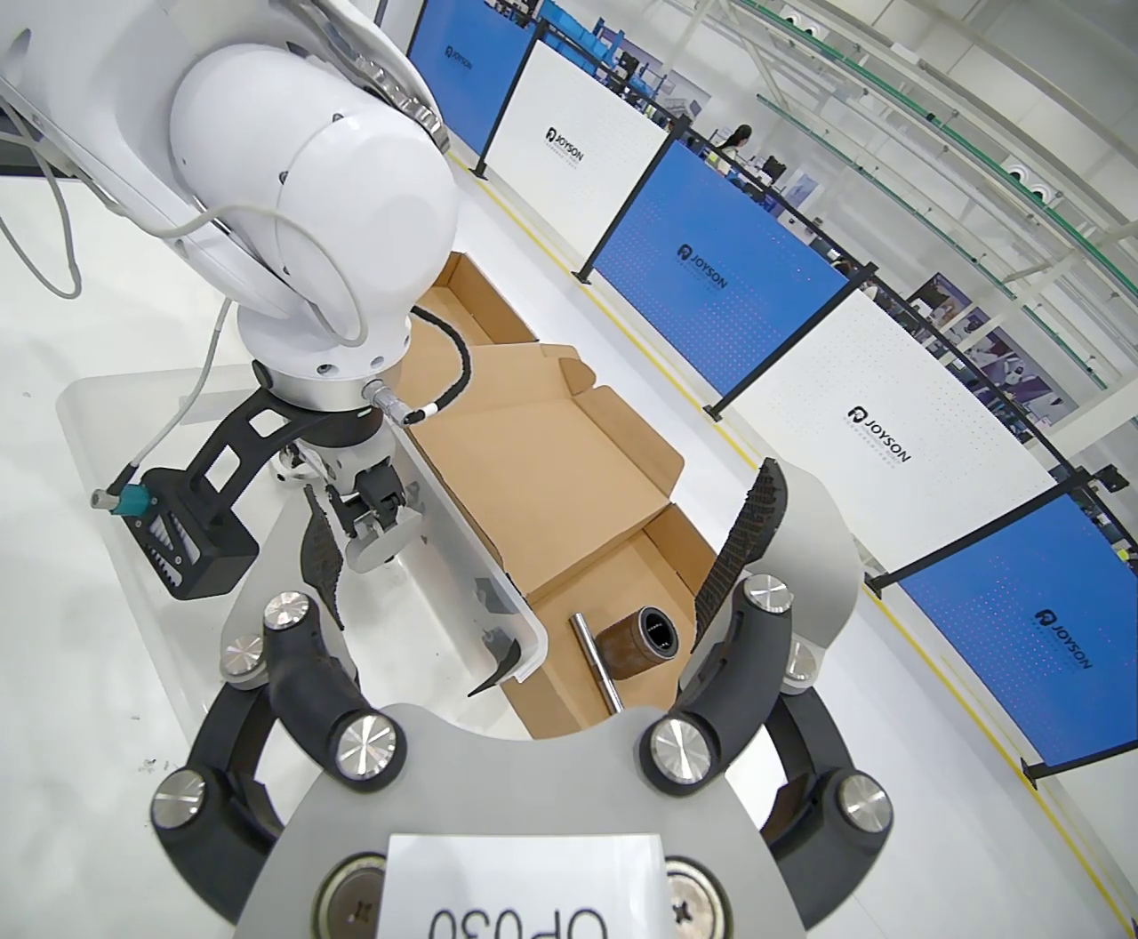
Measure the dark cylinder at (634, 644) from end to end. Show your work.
Actual span: about 7.4 cm
Opposite edges: (604, 660), (673, 625)
Span in the image = sqrt((673 - 604)^2 + (660 - 625)^2) = 77 px
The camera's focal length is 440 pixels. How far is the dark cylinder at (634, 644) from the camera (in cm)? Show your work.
Depth = focal length * actual span / span in the image = 440 * 7.4 / 77 = 42.3 cm
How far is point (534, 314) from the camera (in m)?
2.393
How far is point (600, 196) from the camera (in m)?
2.910
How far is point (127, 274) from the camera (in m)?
0.431
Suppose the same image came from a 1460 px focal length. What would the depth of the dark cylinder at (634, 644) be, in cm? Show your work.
Depth = focal length * actual span / span in the image = 1460 * 7.4 / 77 = 140.3 cm
